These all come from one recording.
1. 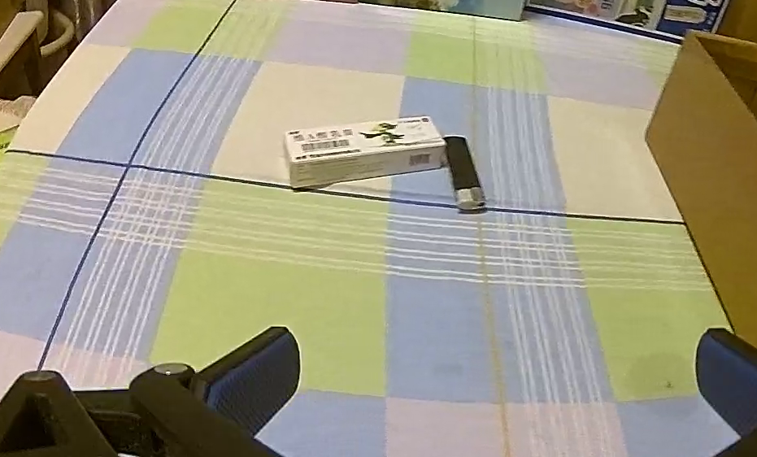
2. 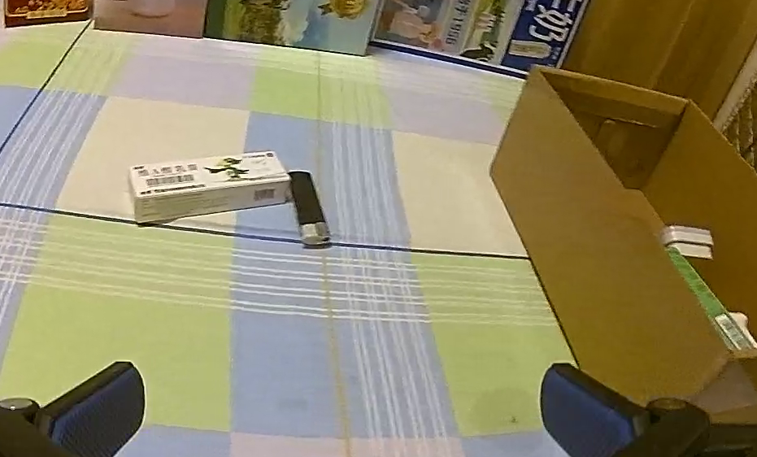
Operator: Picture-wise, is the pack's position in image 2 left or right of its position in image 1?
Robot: left
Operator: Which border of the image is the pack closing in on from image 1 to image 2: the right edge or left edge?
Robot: left edge
